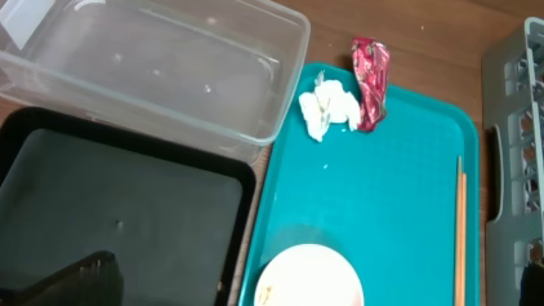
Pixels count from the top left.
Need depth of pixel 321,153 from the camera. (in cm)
56.4 cm
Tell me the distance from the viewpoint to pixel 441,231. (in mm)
560 mm
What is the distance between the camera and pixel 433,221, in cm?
56.3 cm
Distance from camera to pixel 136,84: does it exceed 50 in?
no
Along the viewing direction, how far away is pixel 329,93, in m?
0.567 m
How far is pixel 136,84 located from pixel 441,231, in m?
0.447 m
